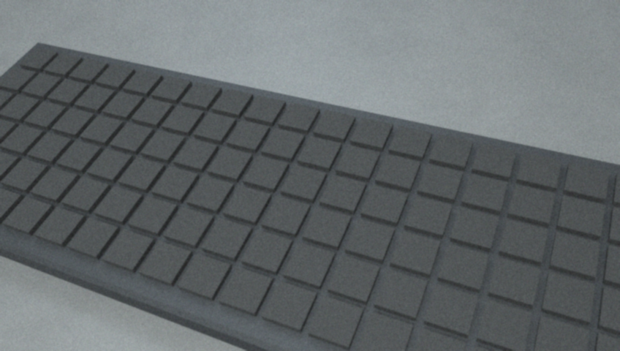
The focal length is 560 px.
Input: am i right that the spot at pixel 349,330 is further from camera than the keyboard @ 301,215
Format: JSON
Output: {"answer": false}
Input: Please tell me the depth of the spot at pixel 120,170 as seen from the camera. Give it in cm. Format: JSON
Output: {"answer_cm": 27.0}
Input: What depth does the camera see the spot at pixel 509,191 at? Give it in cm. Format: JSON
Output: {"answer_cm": 24.1}
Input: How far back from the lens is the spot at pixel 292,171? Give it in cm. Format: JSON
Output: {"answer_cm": 25.7}
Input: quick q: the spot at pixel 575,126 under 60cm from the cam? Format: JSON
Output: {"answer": true}
